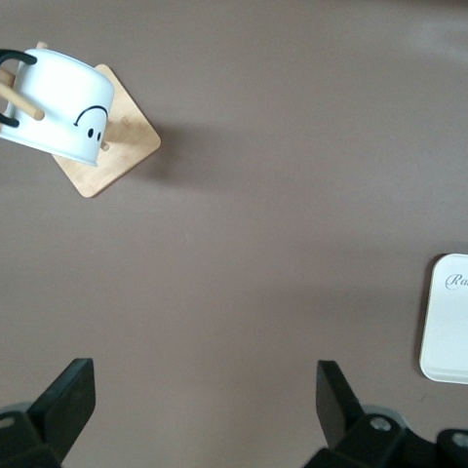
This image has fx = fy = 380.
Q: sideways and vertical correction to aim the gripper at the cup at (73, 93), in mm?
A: left: 132 mm; up: 178 mm
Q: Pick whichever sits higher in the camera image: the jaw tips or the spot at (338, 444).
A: the jaw tips
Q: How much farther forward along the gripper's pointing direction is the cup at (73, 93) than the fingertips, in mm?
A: 195 mm
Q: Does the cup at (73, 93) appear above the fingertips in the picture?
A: yes
